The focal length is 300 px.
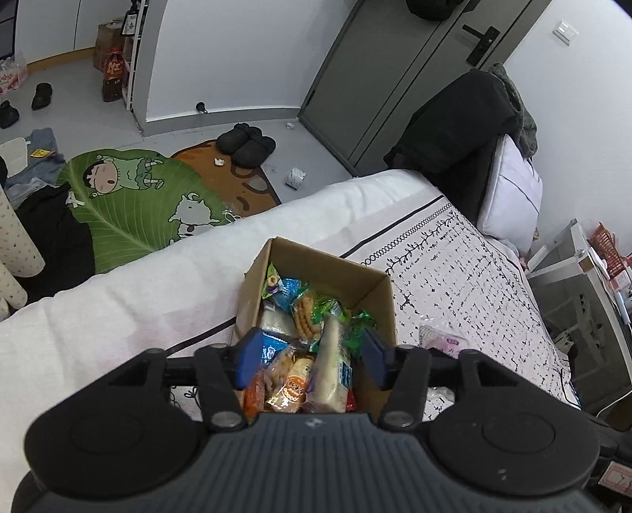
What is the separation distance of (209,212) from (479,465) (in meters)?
1.001

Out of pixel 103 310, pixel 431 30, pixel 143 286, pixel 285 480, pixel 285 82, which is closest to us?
pixel 285 480

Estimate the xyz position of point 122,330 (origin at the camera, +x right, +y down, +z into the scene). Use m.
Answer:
(-0.205, 0.073, 0.264)

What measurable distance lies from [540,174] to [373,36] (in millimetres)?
966

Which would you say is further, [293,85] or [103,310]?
[293,85]

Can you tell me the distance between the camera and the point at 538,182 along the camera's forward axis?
73.4 centimetres

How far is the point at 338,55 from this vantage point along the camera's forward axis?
1235 mm

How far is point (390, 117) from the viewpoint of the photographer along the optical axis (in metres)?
1.192

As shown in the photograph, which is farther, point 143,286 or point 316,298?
point 316,298

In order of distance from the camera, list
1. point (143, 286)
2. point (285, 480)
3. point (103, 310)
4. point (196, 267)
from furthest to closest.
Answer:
point (196, 267) → point (143, 286) → point (103, 310) → point (285, 480)

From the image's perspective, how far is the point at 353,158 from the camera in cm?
141.7

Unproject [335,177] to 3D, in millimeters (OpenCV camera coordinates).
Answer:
(106, -408, 1368)

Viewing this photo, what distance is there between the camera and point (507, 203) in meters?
0.641

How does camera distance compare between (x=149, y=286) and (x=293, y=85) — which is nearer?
(x=149, y=286)

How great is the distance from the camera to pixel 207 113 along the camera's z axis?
1148mm

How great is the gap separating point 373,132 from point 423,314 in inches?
43.13

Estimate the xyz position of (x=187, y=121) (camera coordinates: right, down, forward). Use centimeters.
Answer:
(-55.4, -62.3, 110.8)

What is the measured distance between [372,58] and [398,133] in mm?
407

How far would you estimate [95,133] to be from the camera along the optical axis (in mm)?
923

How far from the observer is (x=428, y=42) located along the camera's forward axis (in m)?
0.913

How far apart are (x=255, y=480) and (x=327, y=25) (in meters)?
1.581

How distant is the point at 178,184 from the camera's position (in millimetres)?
954

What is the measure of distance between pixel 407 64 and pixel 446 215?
848 mm
